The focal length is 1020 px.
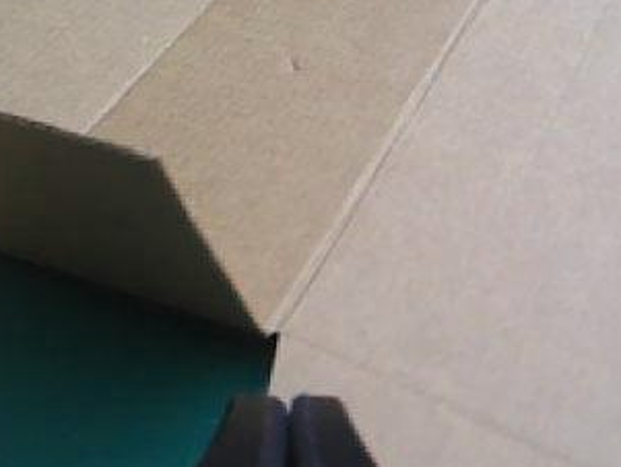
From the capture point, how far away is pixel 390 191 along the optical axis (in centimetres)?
33.1

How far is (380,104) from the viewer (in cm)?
37.9

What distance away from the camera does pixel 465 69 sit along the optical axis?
15.03 inches

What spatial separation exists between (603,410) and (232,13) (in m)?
0.230

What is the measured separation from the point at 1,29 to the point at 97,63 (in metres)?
0.048

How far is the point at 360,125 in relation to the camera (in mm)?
371

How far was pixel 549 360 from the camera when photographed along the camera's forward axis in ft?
0.935

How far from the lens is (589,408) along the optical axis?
0.275 metres

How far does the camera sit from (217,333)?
30.9 cm

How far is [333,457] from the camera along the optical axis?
0.102 m

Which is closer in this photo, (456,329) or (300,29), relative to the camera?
(456,329)

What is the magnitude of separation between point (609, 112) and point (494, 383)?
0.433 ft

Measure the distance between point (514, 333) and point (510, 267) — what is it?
2.6 cm

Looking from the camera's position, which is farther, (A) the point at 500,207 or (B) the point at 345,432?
(A) the point at 500,207

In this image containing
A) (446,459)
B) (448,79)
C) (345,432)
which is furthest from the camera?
(448,79)

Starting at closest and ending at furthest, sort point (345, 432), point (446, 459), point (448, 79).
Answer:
1. point (345, 432)
2. point (446, 459)
3. point (448, 79)

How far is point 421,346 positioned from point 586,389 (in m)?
0.045

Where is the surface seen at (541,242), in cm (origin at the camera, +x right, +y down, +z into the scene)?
(7.1, 0.3, 31.6)

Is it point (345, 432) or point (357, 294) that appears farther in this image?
point (357, 294)

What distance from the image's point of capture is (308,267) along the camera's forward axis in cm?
32.0

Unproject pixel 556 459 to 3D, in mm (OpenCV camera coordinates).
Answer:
(62, 57, 263)

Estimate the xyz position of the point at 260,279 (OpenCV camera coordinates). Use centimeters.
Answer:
(-1.5, 1.4, 31.8)
